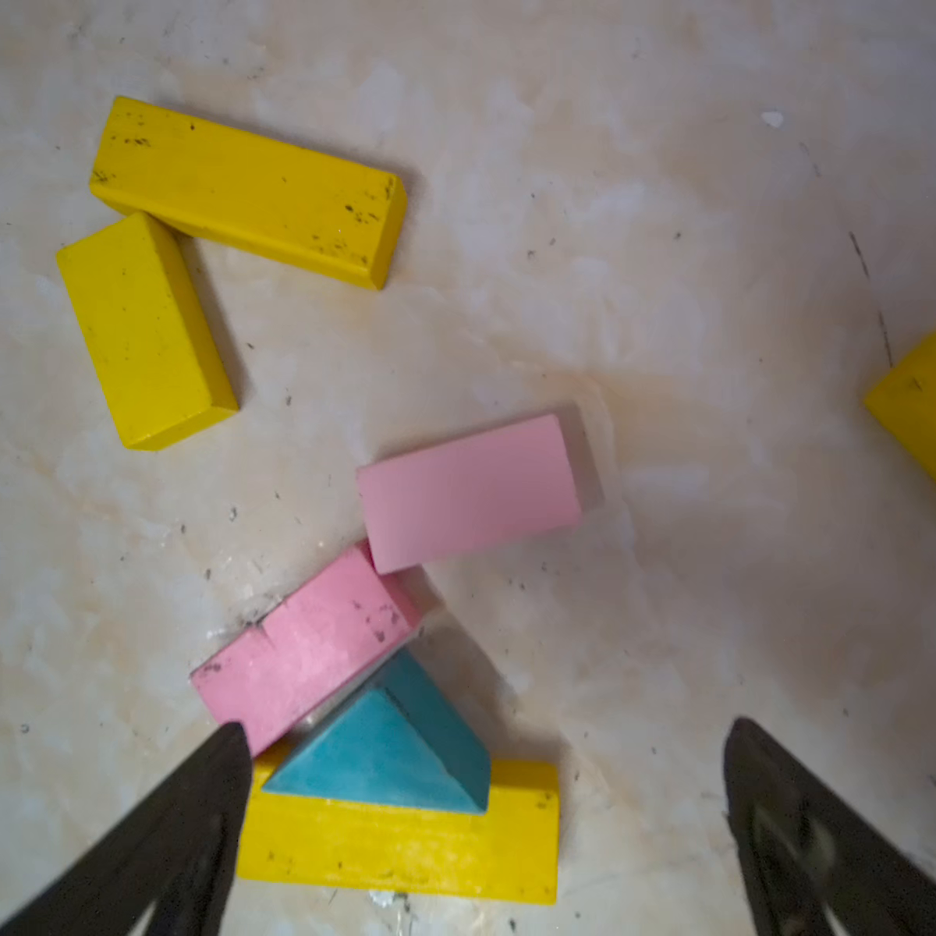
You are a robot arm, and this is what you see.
What forward advance puts the fingertips level with the pink block at (344, 622)?
Answer:
5.3 centimeters
is it lined up with the pink block at (344, 622) within 2 centimeters or not
Reply YES or NO.
Answer:
NO
